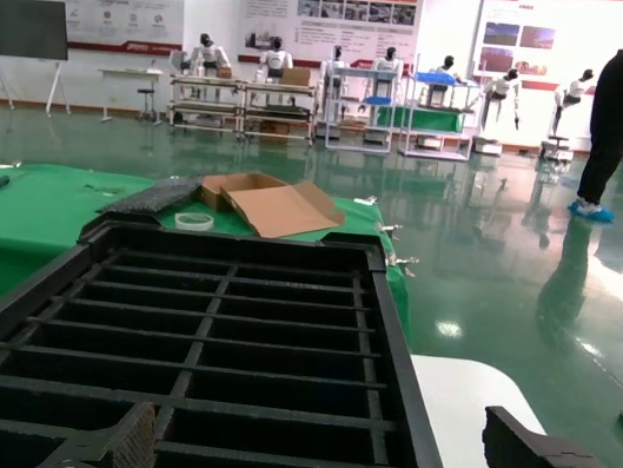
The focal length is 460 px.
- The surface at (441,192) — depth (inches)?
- 193.8 inches
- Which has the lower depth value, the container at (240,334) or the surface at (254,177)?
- the container at (240,334)
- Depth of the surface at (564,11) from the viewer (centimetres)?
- 631.0 centimetres
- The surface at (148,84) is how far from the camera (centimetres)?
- 664.5 centimetres
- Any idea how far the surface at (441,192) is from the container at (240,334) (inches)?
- 187.4 inches
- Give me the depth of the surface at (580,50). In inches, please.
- 253.6 inches
